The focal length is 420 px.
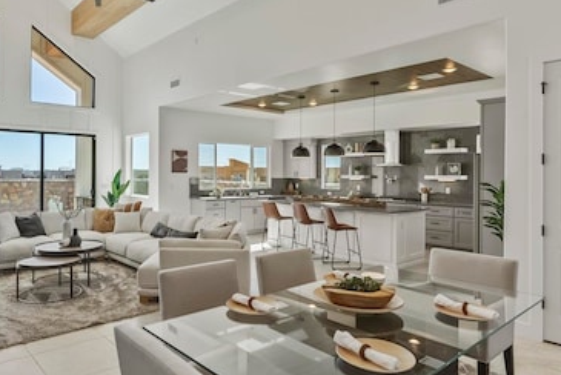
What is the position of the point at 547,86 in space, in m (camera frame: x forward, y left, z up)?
(3.90, -2.19, 0.85)

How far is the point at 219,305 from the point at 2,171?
671 centimetres

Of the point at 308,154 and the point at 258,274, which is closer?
the point at 258,274

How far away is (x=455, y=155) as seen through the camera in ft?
29.4

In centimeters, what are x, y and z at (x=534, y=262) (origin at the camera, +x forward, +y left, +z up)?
(399, -210, -62)

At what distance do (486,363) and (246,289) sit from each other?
6.85 feet

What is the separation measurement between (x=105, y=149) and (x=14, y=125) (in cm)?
190

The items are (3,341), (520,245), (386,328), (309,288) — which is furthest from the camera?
(520,245)

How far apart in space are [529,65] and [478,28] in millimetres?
595

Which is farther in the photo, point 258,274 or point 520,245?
point 520,245

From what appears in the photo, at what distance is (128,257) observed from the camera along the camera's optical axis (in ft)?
19.0

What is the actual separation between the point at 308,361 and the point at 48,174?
776cm

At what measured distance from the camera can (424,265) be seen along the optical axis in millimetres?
6901

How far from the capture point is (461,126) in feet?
27.9

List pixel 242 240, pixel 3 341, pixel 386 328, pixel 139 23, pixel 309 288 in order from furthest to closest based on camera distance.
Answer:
pixel 139 23, pixel 242 240, pixel 3 341, pixel 309 288, pixel 386 328

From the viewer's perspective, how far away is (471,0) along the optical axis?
165 inches

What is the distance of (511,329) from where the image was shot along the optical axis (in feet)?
9.29

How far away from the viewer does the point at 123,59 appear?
354 inches

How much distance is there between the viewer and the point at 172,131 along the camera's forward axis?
330 inches

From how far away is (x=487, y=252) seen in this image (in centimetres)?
543

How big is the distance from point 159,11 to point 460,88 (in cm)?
526

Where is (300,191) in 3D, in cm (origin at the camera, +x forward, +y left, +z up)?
(1106, -42, -8)
